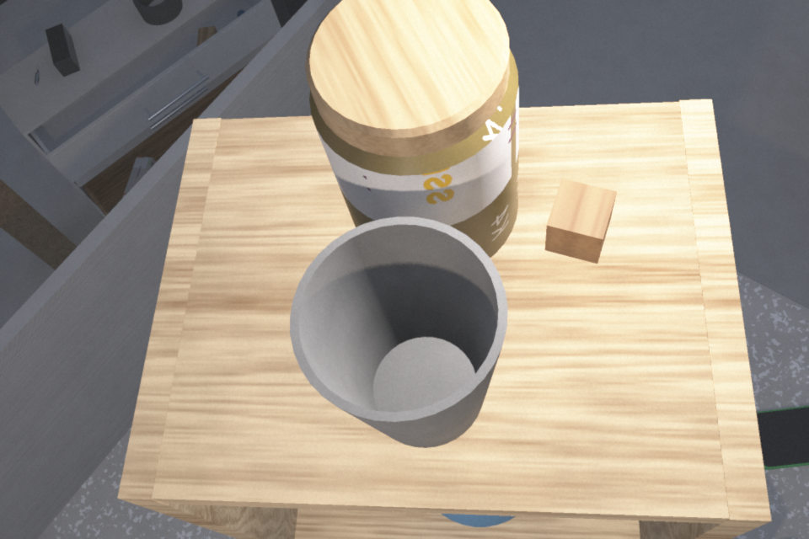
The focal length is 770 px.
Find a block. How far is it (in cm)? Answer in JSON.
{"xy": [579, 221], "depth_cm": 32.3}
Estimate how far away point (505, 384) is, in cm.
32.2
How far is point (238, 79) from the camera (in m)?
0.915
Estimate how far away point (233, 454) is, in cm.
32.5
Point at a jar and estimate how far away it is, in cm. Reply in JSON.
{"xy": [420, 112], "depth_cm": 25.0}
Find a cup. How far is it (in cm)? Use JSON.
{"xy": [402, 328], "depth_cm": 32.2}
